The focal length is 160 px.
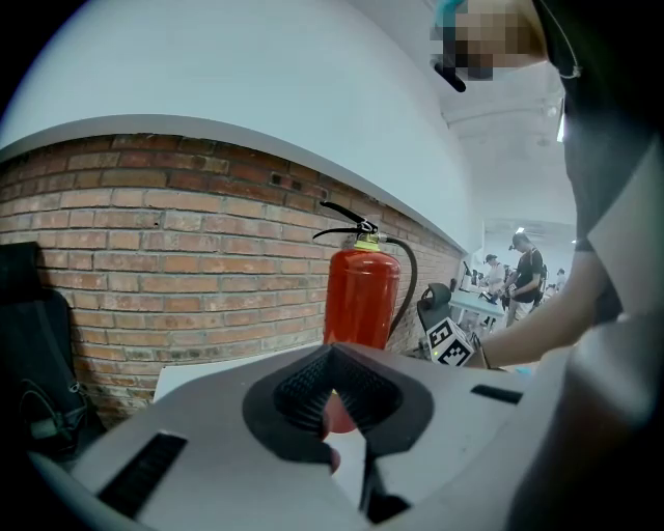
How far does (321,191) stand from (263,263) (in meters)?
0.351

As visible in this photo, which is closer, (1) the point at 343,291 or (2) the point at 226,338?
(1) the point at 343,291

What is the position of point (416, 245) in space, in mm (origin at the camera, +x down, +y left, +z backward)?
(-163, -655, -1120)

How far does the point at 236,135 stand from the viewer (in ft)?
0.966

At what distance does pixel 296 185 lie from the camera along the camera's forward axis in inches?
20.25

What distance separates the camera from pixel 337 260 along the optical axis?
27.4 cm

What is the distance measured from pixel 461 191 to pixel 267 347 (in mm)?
2273

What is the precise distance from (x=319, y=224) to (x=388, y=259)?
0.406 metres

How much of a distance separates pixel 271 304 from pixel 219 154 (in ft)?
1.697

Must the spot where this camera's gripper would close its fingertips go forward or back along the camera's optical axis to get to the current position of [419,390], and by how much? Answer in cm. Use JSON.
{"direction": "back", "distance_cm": 5.9}

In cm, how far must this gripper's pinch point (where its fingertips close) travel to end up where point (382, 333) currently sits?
17.6

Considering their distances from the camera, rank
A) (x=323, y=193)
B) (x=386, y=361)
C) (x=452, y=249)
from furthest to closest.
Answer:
(x=452, y=249) > (x=323, y=193) > (x=386, y=361)

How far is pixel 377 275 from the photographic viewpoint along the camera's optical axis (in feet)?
0.786

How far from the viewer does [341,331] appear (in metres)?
0.258

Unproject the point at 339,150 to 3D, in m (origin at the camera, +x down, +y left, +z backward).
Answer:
(-0.367, -0.026, -0.431)

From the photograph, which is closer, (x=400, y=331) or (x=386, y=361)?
(x=386, y=361)

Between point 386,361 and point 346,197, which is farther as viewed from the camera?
point 346,197

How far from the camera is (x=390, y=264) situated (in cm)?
24.2

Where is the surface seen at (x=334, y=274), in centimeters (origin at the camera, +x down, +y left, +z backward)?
(1.4, -0.5, -27.5)

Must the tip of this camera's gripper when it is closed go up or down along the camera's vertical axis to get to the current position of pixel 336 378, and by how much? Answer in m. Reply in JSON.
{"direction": "down", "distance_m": 0.025}

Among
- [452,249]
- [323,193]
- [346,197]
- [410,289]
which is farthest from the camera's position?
[452,249]

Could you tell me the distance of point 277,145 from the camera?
35.5 cm

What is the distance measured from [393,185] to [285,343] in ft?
2.644

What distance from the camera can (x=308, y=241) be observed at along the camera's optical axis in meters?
0.578

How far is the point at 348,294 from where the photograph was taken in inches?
10.05

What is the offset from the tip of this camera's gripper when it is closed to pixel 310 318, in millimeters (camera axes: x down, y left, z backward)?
(166, 95, -521)

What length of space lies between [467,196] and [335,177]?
2281 mm
